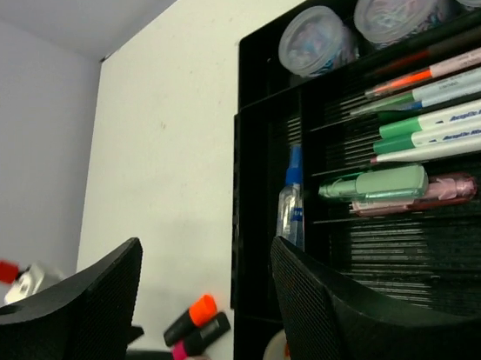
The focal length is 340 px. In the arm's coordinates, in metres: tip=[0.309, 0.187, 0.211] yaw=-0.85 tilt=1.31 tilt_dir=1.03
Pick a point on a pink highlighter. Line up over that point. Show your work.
Pink highlighter: pixel (452, 188)
Spot straight below the gripper: (392, 264)
Gap right in the image ~ 0.053 m
Gap up in the image ~ 0.048 m
Image right, in the arm's axes = (cos(yaw), sin(yaw)) = (cos(-0.85), sin(-0.85)) = (0.660, -0.751)
Image up, in the arm's axes = (-sin(yaw), cos(yaw)) = (0.751, 0.660)
Move = gap right * image right + gap up * image up = 0.053 * (0.660, -0.751) + 0.048 * (0.751, 0.660) = (0.071, -0.008) m
Target = tip + move = (0.309, 0.187) + (0.071, -0.008) = (0.380, 0.179) m
Length of the move = sqrt(0.071**2 + (-0.008)**2) = 0.071 m
Lined up before moving (within 0.02 m)? 0.071 >= 0.02, so no
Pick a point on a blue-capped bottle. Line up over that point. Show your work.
Blue-capped bottle: pixel (290, 201)
Spot straight below the gripper: (392, 264)
Gap right in the image ~ -0.071 m
Gap up in the image ~ 0.061 m
Image right, in the arm's axes = (cos(yaw), sin(yaw)) = (cos(-0.85), sin(-0.85)) = (0.660, -0.751)
Image up, in the arm's axes = (-sin(yaw), cos(yaw)) = (0.751, 0.660)
Move = gap right * image right + gap up * image up = -0.071 * (0.660, -0.751) + 0.061 * (0.751, 0.660) = (-0.001, 0.094) m
Target = tip + move = (0.309, 0.187) + (-0.001, 0.094) = (0.308, 0.281) m
Length of the move = sqrt((-0.001)**2 + 0.094**2) = 0.094 m
Lined up before moving (within 0.02 m)? 0.094 >= 0.02, so no
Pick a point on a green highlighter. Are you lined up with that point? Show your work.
Green highlighter: pixel (404, 182)
Spot straight below the gripper: (392, 264)
Gap right in the image ~ 0.028 m
Gap up in the image ~ 0.056 m
Image right, in the arm's axes = (cos(yaw), sin(yaw)) = (cos(-0.85), sin(-0.85)) = (0.660, -0.751)
Image up, in the arm's axes = (-sin(yaw), cos(yaw)) = (0.751, 0.660)
Move = gap right * image right + gap up * image up = 0.028 * (0.660, -0.751) + 0.056 * (0.751, 0.660) = (0.061, 0.016) m
Target = tip + move = (0.309, 0.187) + (0.061, 0.016) = (0.370, 0.203) m
Length of the move = sqrt(0.061**2 + 0.016**2) = 0.063 m
Lined up (within 0.02 m)? 0.063 >= 0.02, so no
